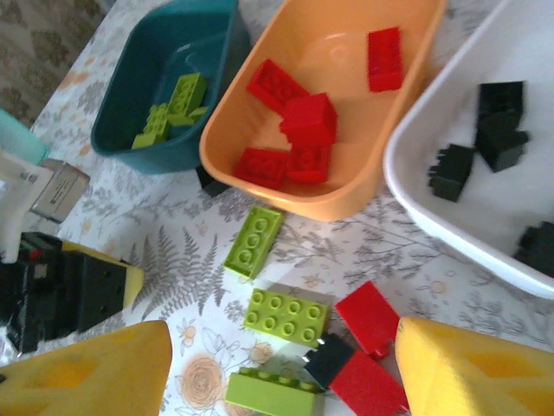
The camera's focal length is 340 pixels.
If a background remover erased everything farther away than the nearer of the lime green brick at [295, 320] and the eight-stud lime brick at [189, 91], would the lime green brick at [295, 320] be erased?
Answer:
No
In this photo, which way should my eyes move to go from the eight-stud lime brick at [189, 91] to the lime green brick at [295, 320], left or right?
Answer:
Right
Suppose the robot spins its wrist half a turn around the camera's viewing axis. Would the eight-stud lime brick at [189, 91] then appear left or right of the lime green brick at [295, 320]?
Answer:
Right
Adding atmospheric haze in post, where far objects fade toward gray, which of the eight-stud lime brick at [189, 91] or the lime green brick at [295, 320] would fade more toward gray?
Answer:
The eight-stud lime brick
